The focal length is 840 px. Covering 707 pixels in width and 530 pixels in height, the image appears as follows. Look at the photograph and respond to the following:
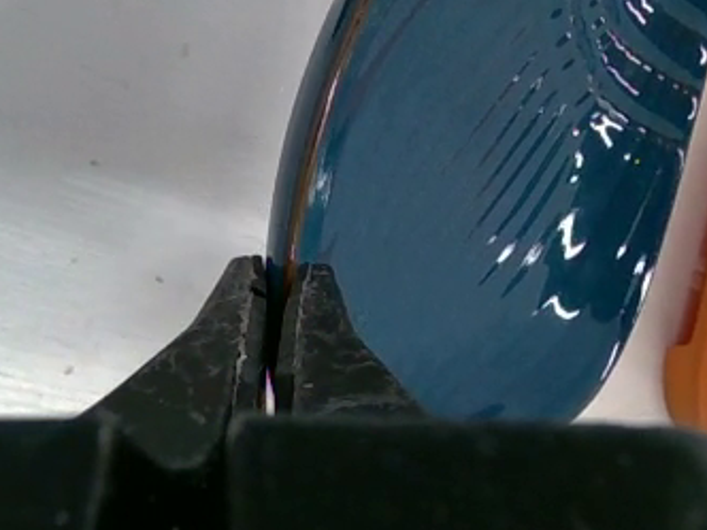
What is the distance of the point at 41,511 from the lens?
1.44 inches

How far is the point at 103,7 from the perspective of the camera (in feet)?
0.889

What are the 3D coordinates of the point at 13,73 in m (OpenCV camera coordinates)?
(-0.107, -0.060, 0.255)

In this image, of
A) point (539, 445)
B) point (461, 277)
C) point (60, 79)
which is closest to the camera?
point (539, 445)

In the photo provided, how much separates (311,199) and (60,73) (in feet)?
0.536

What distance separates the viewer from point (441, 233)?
0.604ft

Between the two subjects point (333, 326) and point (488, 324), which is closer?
point (333, 326)

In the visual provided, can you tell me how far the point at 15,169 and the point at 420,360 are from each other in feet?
0.495

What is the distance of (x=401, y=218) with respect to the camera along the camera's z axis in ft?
0.573

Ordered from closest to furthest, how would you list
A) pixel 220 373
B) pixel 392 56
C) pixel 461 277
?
pixel 220 373 → pixel 392 56 → pixel 461 277

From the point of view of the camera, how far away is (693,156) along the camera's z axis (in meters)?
0.513

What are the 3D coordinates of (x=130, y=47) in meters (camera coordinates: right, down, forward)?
(-0.077, -0.075, 0.279)

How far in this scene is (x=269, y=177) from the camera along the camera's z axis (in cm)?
32.2

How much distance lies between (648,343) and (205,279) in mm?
300

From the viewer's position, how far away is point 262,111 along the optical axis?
0.317 metres

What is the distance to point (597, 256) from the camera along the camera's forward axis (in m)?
0.219

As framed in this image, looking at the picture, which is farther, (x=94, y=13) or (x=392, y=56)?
(x=94, y=13)

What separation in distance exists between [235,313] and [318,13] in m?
0.238

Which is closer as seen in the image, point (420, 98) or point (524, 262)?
point (420, 98)

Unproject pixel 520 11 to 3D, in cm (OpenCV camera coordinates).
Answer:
(3.7, -5.6, 18.3)

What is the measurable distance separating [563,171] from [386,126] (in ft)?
0.196

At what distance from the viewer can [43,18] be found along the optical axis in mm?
259

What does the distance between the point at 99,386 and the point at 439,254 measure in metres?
0.155
